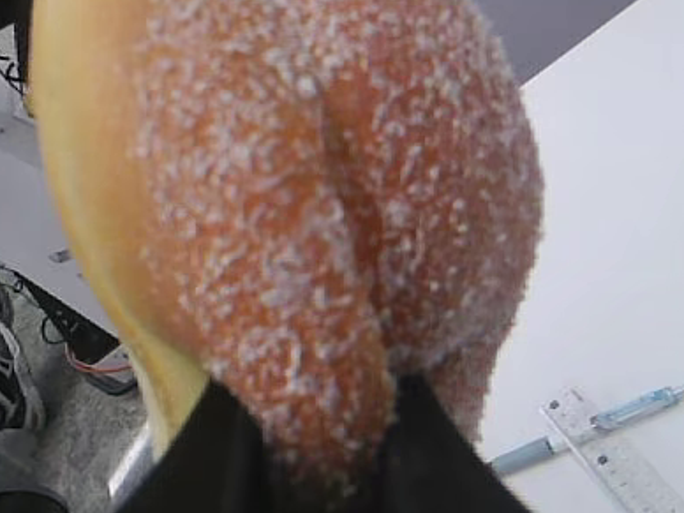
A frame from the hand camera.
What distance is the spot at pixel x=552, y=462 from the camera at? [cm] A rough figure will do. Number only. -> 58
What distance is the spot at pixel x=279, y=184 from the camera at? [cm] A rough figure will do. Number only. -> 9
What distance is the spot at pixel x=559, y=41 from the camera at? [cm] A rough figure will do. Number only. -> 163
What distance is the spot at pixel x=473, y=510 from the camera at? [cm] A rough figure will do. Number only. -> 8
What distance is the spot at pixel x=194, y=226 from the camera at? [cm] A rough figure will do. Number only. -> 9
